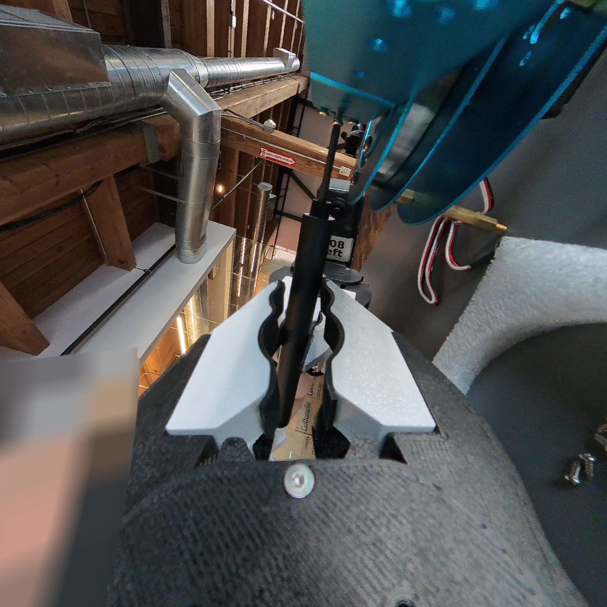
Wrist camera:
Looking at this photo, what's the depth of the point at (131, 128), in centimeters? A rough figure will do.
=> 212
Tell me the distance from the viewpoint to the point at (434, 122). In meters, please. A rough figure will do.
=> 0.07
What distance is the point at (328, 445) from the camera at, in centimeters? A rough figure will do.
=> 12
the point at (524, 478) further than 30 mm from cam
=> Yes
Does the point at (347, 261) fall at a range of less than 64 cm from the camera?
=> Yes
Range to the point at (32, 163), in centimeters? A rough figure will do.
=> 147
